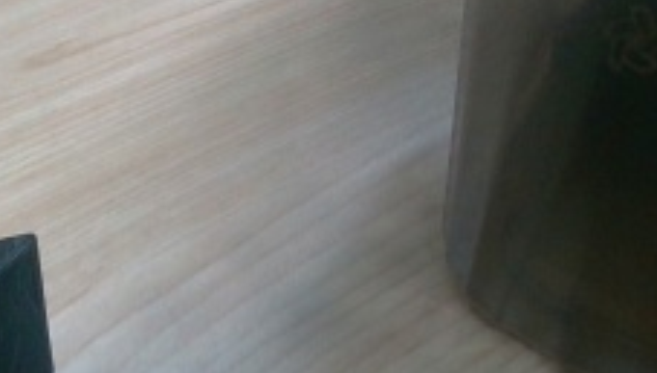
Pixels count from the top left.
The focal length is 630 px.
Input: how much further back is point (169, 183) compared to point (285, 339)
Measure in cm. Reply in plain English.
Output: Roughly 2.8 cm.
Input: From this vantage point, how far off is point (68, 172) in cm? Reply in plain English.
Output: About 18.7 cm.
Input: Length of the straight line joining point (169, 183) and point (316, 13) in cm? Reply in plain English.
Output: About 8.6 cm apart.
